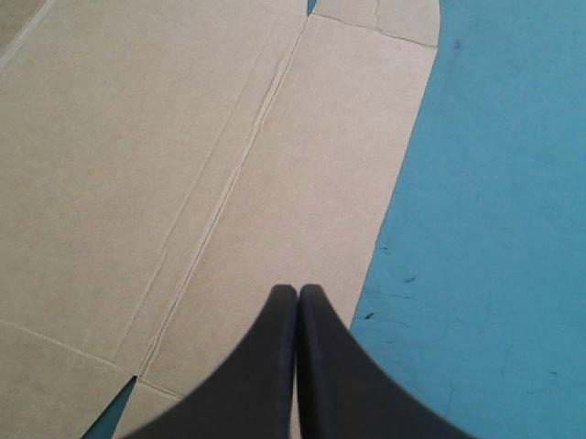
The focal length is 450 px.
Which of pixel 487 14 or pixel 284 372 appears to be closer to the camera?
pixel 284 372

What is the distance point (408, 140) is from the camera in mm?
304

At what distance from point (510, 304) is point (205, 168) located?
20.0cm

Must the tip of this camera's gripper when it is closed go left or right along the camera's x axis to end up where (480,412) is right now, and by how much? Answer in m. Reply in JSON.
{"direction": "right", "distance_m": 0.097}

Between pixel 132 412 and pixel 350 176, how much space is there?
0.18 meters

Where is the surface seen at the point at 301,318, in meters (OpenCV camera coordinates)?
(0.002, 0.026, 0.098)

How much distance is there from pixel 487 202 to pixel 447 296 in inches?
2.69

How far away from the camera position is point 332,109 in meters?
0.31

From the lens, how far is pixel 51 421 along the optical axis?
23.2cm

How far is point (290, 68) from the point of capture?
325 millimetres

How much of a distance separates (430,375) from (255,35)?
10.04 inches

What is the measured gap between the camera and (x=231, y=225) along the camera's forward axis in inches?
10.86

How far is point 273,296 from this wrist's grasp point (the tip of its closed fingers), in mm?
17

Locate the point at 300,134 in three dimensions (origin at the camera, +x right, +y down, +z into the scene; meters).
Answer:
(0.006, -0.043, 0.303)

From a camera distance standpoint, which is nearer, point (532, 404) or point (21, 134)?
point (532, 404)

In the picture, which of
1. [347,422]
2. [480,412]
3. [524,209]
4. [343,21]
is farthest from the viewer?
[343,21]

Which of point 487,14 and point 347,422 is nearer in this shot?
point 347,422

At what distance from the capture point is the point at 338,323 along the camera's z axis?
3.83 inches

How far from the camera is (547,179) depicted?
295mm

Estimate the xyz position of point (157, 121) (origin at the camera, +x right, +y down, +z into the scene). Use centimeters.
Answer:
(-9.0, -5.2, 30.4)

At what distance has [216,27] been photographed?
33.7 cm

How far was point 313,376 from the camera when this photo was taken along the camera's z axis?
0.08 m

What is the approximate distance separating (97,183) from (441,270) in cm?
21.7

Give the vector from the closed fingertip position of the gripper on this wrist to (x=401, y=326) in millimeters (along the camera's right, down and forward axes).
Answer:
(60, 40, 133)

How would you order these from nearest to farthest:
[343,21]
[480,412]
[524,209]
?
[480,412] < [524,209] < [343,21]

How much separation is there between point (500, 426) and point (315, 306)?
0.630 feet

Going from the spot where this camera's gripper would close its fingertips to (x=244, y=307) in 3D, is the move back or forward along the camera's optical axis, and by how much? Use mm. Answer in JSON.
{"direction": "forward", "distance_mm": 134}
